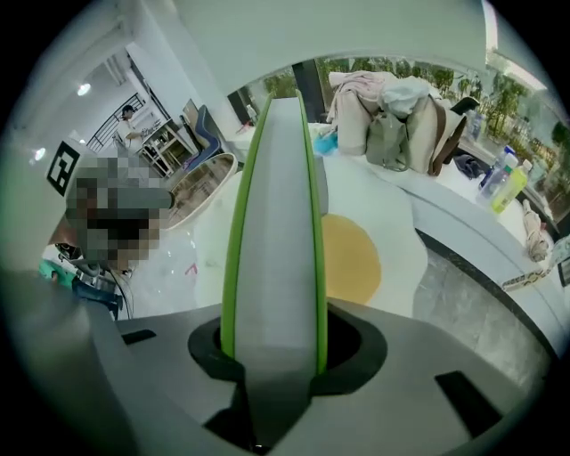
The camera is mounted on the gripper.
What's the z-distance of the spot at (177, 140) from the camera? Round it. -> 1.65 m
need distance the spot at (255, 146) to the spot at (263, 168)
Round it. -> 0.02 m
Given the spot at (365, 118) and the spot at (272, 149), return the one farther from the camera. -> The spot at (365, 118)
